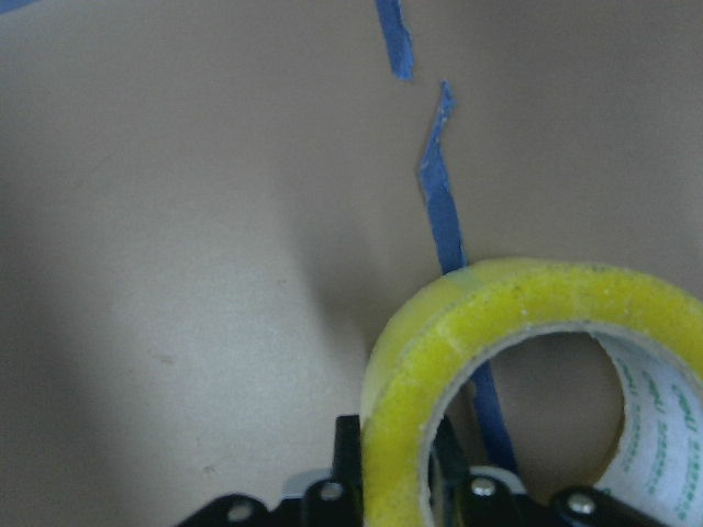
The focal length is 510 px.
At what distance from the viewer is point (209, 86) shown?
173 millimetres

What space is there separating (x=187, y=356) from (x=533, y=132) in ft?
0.478

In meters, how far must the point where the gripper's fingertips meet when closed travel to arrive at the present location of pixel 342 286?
0.057

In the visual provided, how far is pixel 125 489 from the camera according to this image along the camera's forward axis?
0.193 metres

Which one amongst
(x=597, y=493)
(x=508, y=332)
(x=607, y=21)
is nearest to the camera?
(x=597, y=493)

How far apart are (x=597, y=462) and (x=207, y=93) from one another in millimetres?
194

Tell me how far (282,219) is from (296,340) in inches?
1.74

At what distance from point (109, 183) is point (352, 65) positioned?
9.3 centimetres

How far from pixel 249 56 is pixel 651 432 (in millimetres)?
180

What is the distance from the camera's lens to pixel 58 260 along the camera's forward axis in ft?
0.595

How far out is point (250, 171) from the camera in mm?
177

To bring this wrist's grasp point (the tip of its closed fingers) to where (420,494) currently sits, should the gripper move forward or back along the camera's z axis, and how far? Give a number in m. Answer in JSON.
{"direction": "back", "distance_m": 0.027}

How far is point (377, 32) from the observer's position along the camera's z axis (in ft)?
0.558

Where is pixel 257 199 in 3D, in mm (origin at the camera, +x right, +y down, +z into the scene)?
(-33, -23, 178)

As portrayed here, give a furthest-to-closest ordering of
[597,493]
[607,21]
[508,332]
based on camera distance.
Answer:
[607,21] → [508,332] → [597,493]

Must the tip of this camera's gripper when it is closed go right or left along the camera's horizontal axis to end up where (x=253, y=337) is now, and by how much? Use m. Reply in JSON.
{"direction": "left", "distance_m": 0.048}

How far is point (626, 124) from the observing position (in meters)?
0.174

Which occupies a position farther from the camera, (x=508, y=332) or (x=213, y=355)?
(x=213, y=355)

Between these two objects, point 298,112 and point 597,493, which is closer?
point 597,493

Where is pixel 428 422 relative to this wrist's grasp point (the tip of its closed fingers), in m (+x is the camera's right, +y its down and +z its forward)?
(0.007, -0.017, -0.029)

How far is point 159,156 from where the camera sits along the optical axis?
0.176m

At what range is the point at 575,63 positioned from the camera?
17.1 cm

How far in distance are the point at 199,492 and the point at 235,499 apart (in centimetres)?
9.9

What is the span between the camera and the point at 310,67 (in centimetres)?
17.2

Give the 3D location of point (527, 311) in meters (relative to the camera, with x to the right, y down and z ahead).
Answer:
(0.044, 0.012, 0.127)

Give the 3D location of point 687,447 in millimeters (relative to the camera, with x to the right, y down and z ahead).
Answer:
(96, 52, 145)

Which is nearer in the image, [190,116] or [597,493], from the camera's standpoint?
[597,493]
